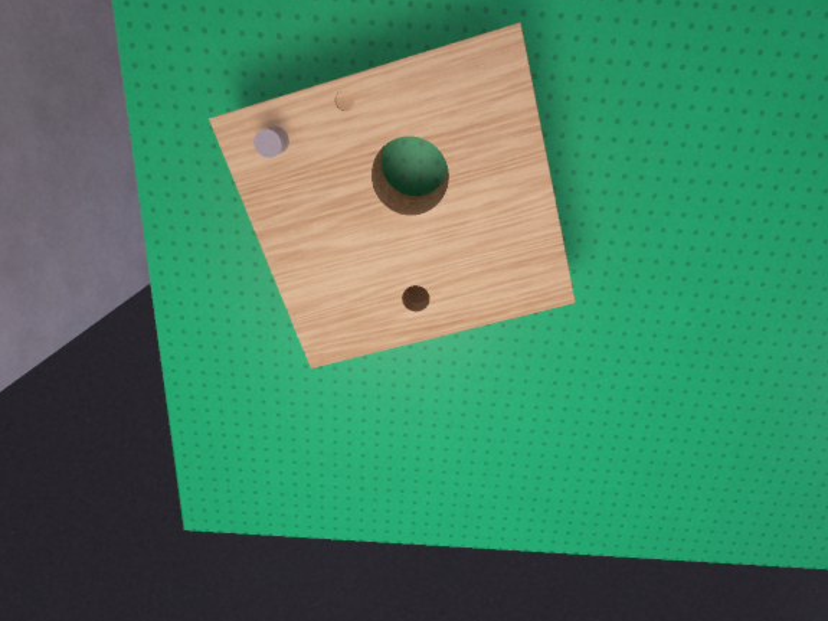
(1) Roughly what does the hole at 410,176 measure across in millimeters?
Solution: 46 mm
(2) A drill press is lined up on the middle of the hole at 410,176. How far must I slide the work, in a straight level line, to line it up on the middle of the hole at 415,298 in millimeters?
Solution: 76 mm
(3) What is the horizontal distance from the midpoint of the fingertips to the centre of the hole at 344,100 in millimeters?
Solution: 90 mm
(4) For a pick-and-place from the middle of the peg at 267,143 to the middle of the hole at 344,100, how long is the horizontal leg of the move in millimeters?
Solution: 46 mm
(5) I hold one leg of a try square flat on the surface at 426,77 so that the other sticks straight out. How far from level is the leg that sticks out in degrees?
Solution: 90 deg
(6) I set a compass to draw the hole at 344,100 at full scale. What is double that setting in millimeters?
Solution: 11 mm
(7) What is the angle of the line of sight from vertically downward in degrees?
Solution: 22 deg
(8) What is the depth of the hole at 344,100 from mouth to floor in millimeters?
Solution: 3 mm
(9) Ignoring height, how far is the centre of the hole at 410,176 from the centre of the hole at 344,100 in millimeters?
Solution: 55 mm
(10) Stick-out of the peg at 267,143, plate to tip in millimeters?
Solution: 18 mm
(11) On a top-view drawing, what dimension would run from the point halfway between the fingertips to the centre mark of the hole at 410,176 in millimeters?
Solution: 40 mm
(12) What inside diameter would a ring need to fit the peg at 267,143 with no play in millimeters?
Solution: 15 mm
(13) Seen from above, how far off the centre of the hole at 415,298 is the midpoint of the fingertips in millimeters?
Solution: 36 mm
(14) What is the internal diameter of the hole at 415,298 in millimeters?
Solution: 18 mm
